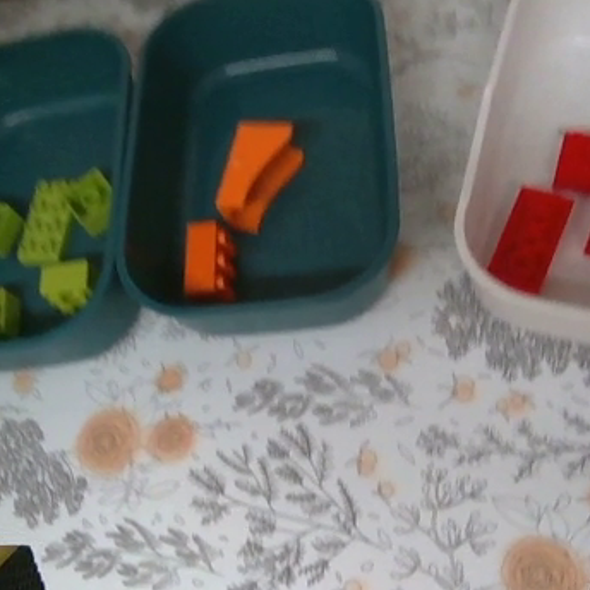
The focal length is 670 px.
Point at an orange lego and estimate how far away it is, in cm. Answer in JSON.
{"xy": [208, 268], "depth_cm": 40.8}
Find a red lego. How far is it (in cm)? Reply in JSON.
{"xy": [532, 234], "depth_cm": 38.7}
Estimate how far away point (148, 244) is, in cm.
41.9
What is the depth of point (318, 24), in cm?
47.2
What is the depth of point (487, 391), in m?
0.382
